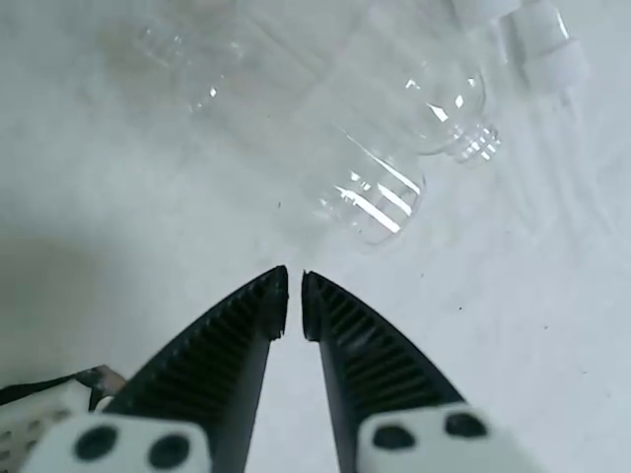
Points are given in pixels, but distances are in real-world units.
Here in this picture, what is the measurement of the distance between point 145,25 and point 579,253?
0.244 metres

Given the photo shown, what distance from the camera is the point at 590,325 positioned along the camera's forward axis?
265mm

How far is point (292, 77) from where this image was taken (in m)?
0.187

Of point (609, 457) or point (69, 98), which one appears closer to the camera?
point (69, 98)

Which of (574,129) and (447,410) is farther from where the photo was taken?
(574,129)

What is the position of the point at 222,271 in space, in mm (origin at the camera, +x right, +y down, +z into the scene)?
(-45, 15, 194)

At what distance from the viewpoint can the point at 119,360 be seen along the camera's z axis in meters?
0.194

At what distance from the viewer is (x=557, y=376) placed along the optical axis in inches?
10.51

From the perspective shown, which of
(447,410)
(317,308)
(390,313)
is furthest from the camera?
(390,313)

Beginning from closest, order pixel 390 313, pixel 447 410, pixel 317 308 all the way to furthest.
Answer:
1. pixel 447 410
2. pixel 317 308
3. pixel 390 313

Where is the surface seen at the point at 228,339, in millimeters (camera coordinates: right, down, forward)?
(-23, 24, 106)

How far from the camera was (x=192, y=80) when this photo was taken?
0.179 m

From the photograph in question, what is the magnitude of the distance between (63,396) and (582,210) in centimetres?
26.6

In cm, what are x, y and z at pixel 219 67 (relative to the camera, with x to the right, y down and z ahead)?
(-4.3, -6.9, 18.0)

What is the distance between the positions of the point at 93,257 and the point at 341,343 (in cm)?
12.7

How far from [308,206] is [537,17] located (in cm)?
13.6

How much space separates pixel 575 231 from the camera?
0.246 metres

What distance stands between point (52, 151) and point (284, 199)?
9.2cm

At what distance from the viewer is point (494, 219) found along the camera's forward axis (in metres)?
0.234

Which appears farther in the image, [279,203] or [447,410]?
[279,203]

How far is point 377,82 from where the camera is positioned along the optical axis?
0.193m

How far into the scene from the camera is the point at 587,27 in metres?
0.214

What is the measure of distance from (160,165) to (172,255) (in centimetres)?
3.8
